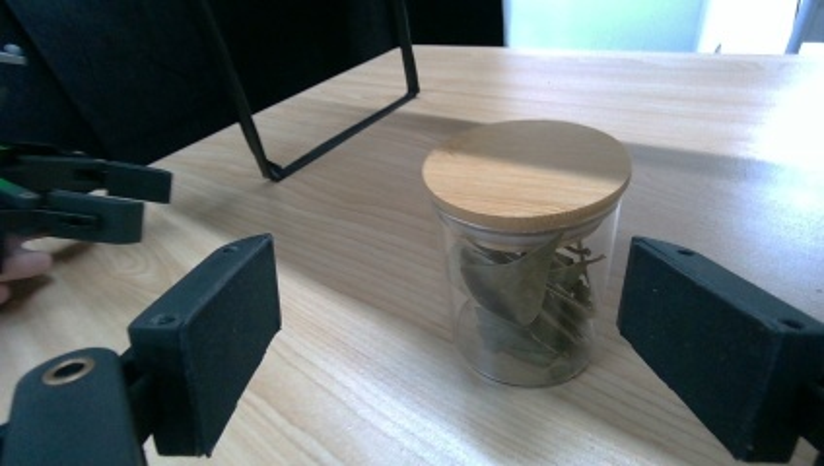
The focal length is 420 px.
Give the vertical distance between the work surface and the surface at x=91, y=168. 0.060 m.
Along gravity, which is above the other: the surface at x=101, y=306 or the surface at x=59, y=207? The surface at x=59, y=207.
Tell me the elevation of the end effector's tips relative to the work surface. 0.082 m.
